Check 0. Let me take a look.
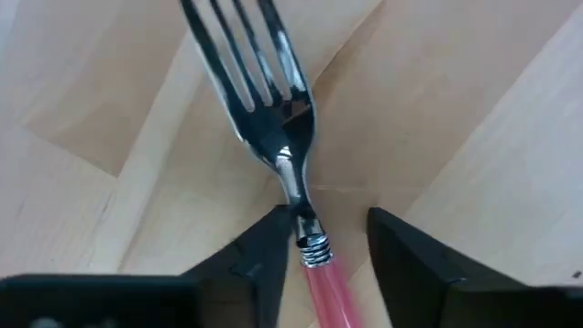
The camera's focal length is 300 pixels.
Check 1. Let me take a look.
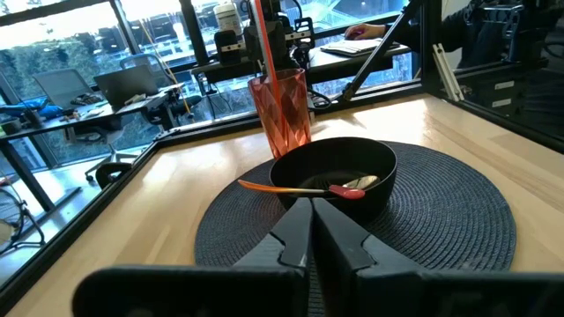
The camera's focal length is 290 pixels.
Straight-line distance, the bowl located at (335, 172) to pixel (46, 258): 17 in.
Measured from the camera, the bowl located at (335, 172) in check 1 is 17 in away.
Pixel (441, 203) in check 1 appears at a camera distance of 13 in.
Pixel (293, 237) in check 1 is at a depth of 3 in.
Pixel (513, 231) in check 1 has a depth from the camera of 11 in.
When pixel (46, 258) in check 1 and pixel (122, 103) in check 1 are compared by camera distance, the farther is pixel (122, 103) in check 1.
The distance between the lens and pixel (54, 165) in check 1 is 135 in.
